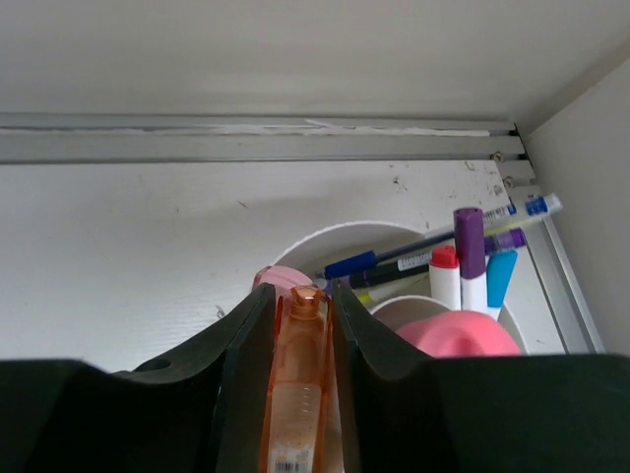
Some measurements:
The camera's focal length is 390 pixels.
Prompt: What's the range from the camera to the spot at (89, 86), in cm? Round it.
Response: 26 cm.

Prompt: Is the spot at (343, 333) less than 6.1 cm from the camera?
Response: No.

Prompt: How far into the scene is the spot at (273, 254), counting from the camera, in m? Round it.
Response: 0.27 m.

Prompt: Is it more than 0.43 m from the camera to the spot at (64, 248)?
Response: No.

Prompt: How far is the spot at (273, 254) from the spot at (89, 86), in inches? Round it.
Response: 7 in.

